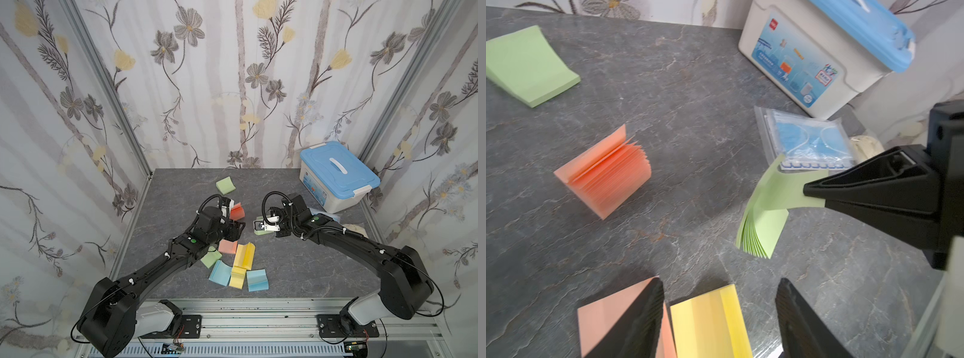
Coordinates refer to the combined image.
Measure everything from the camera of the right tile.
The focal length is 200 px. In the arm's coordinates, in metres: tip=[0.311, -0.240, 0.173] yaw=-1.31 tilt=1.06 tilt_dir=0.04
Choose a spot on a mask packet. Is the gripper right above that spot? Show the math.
Mask packet: pixel (808, 142)
Where the gripper would land: (664, 299)
Gap right in the picture ≈ 0.251 m
Gap up in the picture ≈ 0.259 m
Picture right, in the arm's axes = (cos(yaw), sin(yaw)) = (cos(-1.31), sin(-1.31)) = (0.258, -0.966)
Picture up, in the arm's axes = (-sin(yaw), cos(yaw)) = (0.966, 0.258)
Move = gap right × picture right + gap up × picture up = 0.251 × (0.258, -0.966) + 0.259 × (0.966, 0.258) = (0.315, -0.176) m
New position = tip + move = (0.311, -0.240) + (0.315, -0.176) = (0.626, -0.416) m
Length of the move = √(0.315² + (-0.176)²) = 0.361 m
Lined up (within 0.02 m)? 0.361 ≥ 0.02, so no
